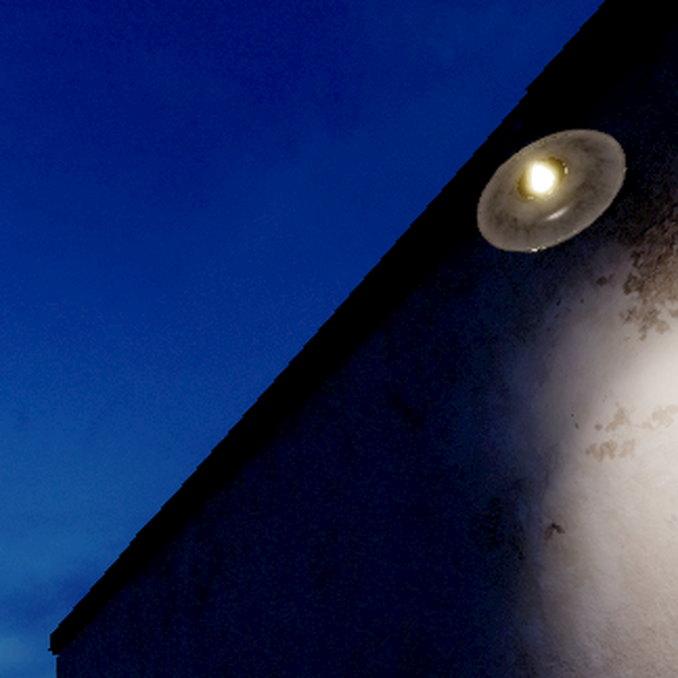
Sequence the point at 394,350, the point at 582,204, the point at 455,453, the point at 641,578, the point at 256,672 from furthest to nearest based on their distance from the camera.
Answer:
the point at 256,672 → the point at 394,350 → the point at 455,453 → the point at 582,204 → the point at 641,578

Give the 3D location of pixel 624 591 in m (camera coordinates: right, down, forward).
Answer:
(0.95, 0.85, 2.17)

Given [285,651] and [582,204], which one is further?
[285,651]

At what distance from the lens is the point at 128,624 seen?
583 cm

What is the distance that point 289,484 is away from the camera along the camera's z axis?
409cm

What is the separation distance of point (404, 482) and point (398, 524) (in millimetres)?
206

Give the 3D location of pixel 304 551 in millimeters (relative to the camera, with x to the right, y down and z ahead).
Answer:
(-202, 1257, 3766)

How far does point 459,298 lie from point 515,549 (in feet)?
4.01

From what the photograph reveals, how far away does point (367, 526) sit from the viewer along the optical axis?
11.0ft

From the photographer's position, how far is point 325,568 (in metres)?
3.56

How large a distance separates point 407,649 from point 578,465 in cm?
118

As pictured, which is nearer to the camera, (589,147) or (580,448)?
(589,147)

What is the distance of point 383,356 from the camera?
11.9 feet

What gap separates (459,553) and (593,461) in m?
0.73

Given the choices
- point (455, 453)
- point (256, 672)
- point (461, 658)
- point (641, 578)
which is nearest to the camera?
point (641, 578)

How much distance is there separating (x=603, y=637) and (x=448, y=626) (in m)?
0.73

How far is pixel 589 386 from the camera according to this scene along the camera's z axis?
2.54 metres

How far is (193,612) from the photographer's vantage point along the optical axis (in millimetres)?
4772

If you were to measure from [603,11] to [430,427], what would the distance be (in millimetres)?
1772

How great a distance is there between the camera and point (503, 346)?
2.94 m

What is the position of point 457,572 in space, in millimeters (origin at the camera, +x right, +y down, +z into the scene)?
(509, 1013, 2780)

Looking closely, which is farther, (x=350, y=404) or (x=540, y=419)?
(x=350, y=404)

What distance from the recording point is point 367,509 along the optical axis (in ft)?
11.1
